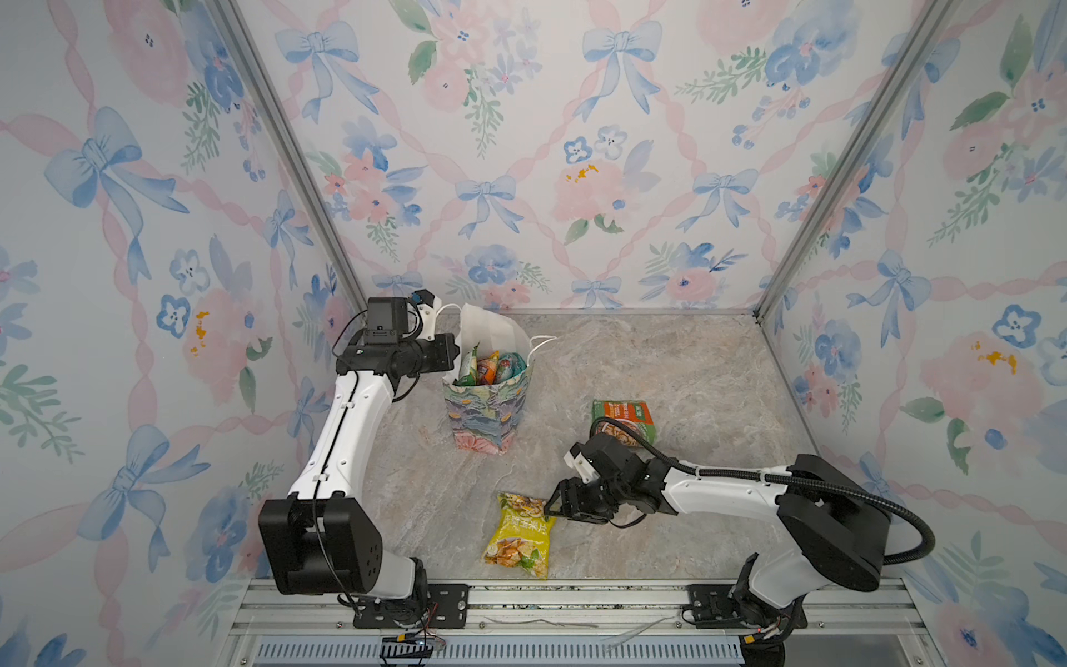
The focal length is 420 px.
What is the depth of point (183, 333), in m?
0.61
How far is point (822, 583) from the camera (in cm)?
52.6
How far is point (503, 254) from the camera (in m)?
1.12
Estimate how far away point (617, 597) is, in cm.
77.6
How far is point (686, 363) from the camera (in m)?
1.13
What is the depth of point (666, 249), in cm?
111.3
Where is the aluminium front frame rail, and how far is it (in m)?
(511, 623), 0.742 m
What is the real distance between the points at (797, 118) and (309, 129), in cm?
101.2
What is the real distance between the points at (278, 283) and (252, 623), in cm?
64.6
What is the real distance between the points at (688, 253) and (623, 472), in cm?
69.6
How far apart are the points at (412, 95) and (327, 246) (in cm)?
43.1
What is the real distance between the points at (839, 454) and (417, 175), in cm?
116.5
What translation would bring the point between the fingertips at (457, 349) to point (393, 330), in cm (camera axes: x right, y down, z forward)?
-5.5, -2.5, -21.0
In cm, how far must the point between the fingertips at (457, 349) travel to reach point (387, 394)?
28.5
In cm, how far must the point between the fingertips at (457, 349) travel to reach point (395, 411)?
30.9
